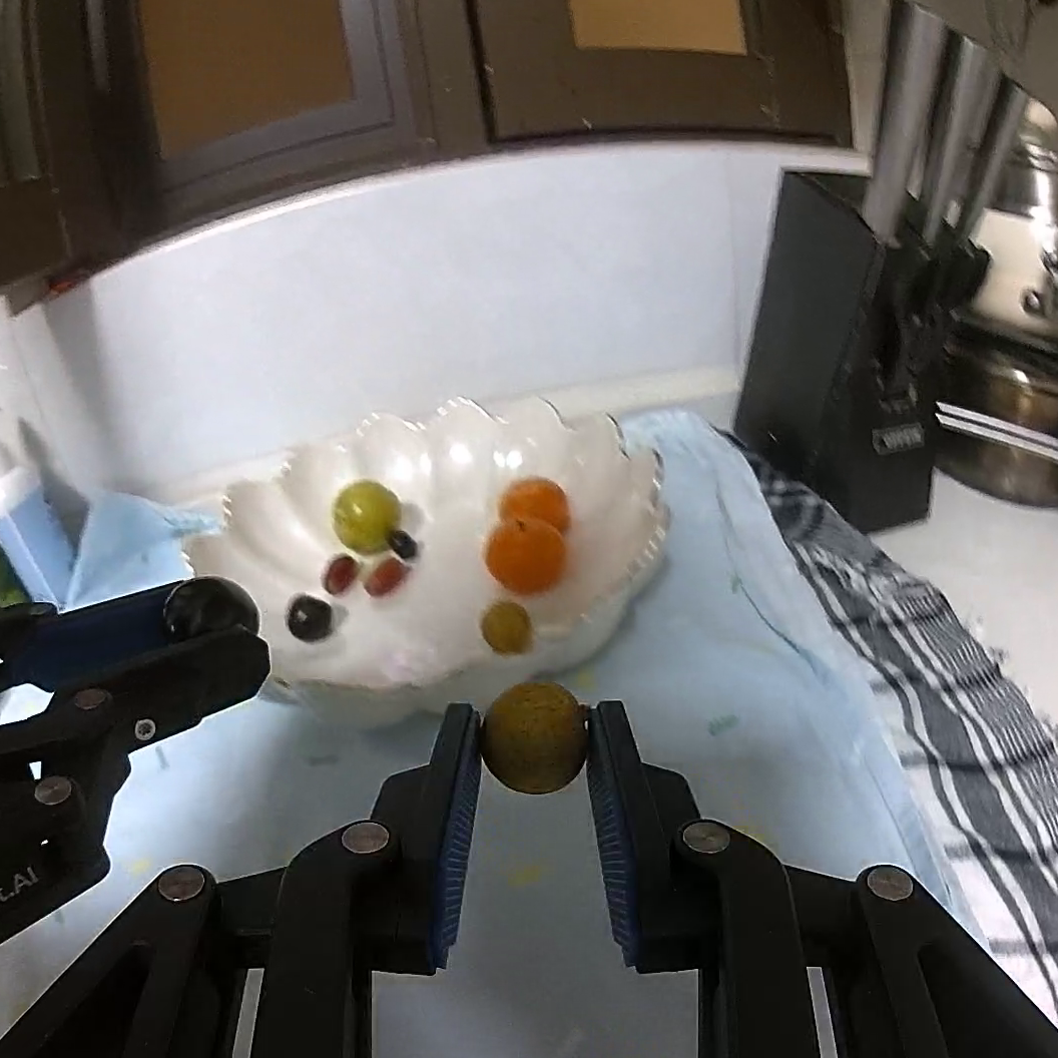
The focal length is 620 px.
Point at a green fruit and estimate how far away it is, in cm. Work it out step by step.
Position in the image: (365, 512)
Opposite edges: (346, 546), (383, 485)
Apparent span = √((383 − 346)² + (546 − 485)²) = 71 px
Physical span ≈ 4.7 cm
Depth = focal length × physical span ÷ apparent span = 620 × 4.7 ÷ 71 = 41.0 cm
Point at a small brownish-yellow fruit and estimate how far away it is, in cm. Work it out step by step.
Position in the image: (532, 738)
Opposite edges: (534, 682), (534, 792)
Apparent span = 792 − 682 = 110 px
Physical span ≈ 2.2 cm
Depth = focal length × physical span ÷ apparent span = 620 × 2.2 ÷ 110 = 12.4 cm
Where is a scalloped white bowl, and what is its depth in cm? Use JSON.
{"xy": [404, 652], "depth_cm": 33.5}
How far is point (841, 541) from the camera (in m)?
0.362
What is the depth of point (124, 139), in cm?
38.7
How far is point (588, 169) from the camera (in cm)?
39.1
